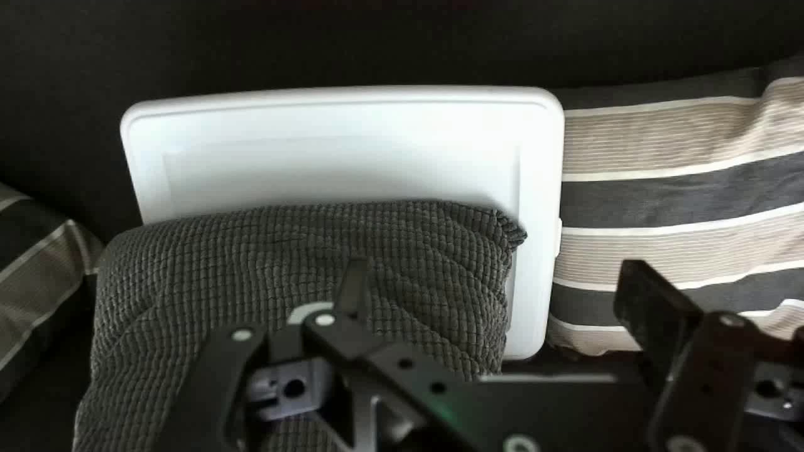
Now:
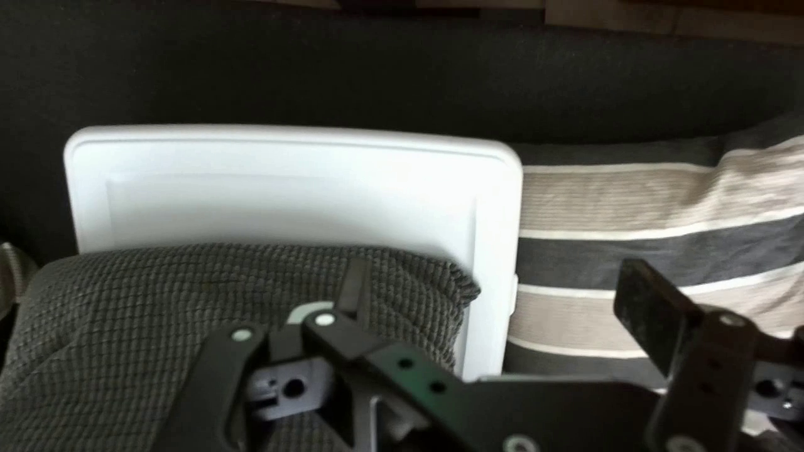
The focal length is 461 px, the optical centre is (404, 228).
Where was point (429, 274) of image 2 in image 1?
[477, 222]
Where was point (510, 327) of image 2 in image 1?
[555, 268]
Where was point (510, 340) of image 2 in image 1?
[556, 281]
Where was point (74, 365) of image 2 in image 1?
[161, 323]
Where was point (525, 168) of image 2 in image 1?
[566, 112]
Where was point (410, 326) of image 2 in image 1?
[464, 271]
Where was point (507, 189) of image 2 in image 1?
[548, 135]
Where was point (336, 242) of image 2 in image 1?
[385, 197]
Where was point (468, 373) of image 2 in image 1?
[516, 314]
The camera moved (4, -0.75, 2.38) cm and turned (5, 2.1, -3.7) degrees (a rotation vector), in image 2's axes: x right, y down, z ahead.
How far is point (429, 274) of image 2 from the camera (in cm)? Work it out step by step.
In image 1: (477, 222)
Lens distortion: small
Without the rotation = (477, 222) rotated by (-5, -2.1, 3.7) degrees = (459, 266)
Parallax in x = 459 − 429 = 30 px
Pixels from centre = 459 − 404 = 55 px
Depth = (focal length × move right − pixels from centre × move ahead) / parallax = (461 × 4 − 55 × 2.38) / 30 = (1844 − 130.9) / 30 = 1713.1 / 30 = 57.1 cm
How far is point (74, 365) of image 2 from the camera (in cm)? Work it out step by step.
In image 1: (161, 323)
Lens distortion: small
Without the rotation = (161, 323) rotated by (-5, -2.1, 3.7) degrees = (126, 351)
Parallax in x = 126 − 74 = 52 px
Pixels from centre = 126 − 404 = -278 px
Depth = (focal length × move right − pixels from centre × move ahead) / parallax = (461 × 4 − (-278) × 2.38) / 52 = (1844 − (-661.64)) / 52 = 2505.64 / 52 = 48.2 cm
